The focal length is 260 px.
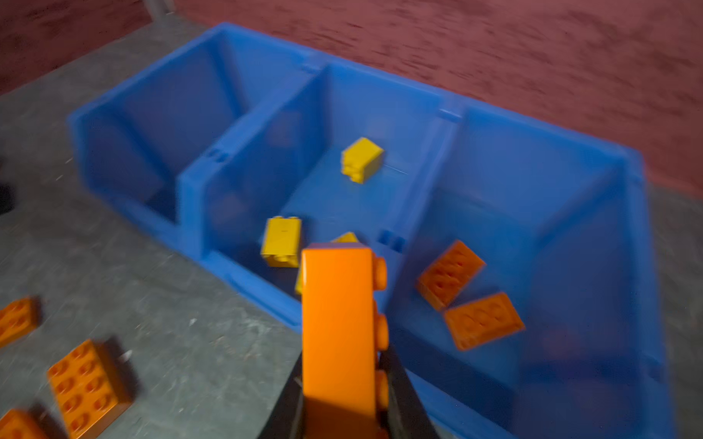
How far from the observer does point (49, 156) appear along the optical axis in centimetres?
34.7

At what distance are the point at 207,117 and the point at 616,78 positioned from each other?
1.715ft

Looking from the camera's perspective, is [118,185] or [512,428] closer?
[512,428]

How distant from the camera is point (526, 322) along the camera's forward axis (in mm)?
250

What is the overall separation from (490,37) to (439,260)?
0.982 feet

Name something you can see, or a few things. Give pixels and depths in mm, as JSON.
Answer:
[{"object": "oblong orange lego", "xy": [339, 309], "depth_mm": 72}]

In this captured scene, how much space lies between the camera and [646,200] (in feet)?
0.642

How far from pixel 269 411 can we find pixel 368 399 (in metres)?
0.192

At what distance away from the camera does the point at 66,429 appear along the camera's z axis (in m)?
0.204

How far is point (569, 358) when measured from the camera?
7.28 inches

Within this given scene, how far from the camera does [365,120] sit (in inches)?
12.45

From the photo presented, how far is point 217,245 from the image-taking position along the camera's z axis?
0.770 ft

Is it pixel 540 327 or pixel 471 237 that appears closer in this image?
pixel 540 327

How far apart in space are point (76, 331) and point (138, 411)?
10.2 centimetres

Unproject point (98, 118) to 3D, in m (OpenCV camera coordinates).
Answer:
(-0.248, -0.092, 0.242)

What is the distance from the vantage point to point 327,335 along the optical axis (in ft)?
0.233

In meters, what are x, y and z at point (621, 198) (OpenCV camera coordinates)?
(0.203, -0.015, 0.201)

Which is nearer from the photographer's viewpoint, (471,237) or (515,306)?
(515,306)
